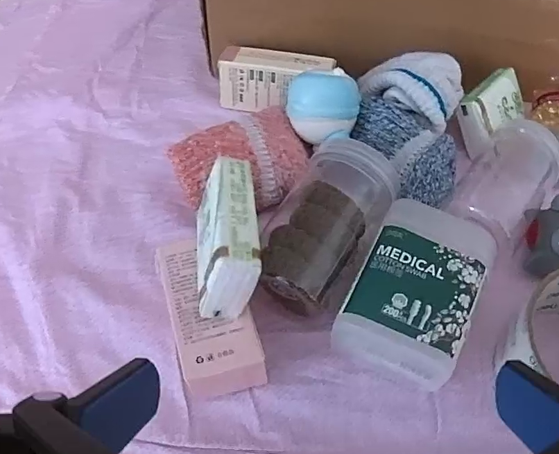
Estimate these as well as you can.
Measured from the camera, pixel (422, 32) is 34 cm away.
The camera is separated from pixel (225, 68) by 35 cm.
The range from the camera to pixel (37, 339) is 27 cm.
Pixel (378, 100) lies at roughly 32 cm from the camera.
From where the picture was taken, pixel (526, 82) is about 37 cm away.
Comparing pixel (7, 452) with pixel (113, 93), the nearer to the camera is pixel (7, 452).
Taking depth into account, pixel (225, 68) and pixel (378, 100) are 11 cm apart.
